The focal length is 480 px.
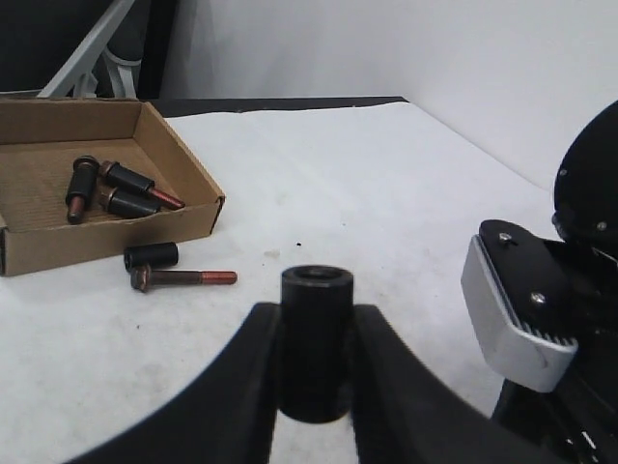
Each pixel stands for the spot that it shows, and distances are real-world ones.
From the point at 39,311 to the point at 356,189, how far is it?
34.1 cm

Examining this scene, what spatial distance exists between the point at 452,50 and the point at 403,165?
27.4 centimetres

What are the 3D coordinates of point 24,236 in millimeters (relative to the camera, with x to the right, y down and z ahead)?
(-173, 15, 292)

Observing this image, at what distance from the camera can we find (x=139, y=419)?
0.261 m

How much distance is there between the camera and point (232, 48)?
121.4 cm

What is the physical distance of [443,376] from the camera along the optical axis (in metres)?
0.357

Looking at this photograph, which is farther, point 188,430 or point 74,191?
point 74,191

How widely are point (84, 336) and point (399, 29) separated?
744 mm

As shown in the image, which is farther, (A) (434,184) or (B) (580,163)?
(A) (434,184)

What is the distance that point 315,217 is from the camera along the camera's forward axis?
46.9cm

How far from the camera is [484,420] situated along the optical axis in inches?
2.80

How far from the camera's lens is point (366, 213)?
1.665 ft

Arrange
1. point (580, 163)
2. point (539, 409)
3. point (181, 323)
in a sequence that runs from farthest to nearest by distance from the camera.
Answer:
point (181, 323)
point (539, 409)
point (580, 163)

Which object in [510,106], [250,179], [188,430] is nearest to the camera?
[188,430]

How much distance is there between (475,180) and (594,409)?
1.681ft

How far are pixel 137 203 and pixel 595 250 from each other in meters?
0.308

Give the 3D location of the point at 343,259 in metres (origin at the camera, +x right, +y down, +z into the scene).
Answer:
(0.030, 0.044, 0.430)

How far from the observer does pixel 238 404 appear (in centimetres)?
7.3

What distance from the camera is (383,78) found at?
2.936 ft

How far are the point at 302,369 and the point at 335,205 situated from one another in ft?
1.300

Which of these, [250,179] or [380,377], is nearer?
[380,377]

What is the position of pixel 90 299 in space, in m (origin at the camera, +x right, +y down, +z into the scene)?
(-0.143, 0.057, 0.312)

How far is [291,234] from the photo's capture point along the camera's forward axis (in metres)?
0.435
